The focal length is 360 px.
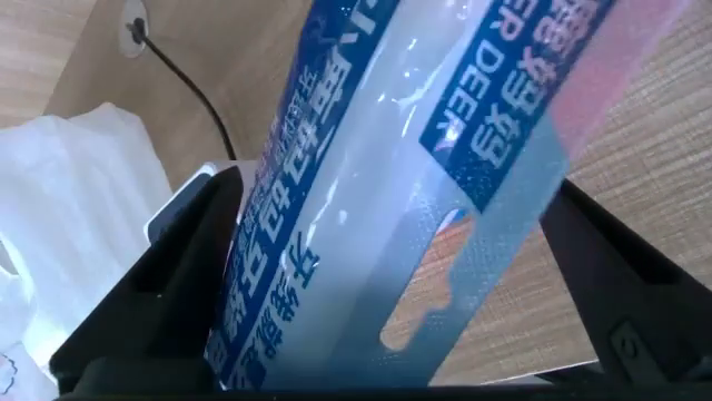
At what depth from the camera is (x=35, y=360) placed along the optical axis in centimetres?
22.6

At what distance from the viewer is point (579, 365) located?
166 mm

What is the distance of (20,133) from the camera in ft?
0.984

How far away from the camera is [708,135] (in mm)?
138

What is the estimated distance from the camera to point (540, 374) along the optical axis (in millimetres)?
178

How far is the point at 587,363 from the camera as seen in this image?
0.164m

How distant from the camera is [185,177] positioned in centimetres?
30.6
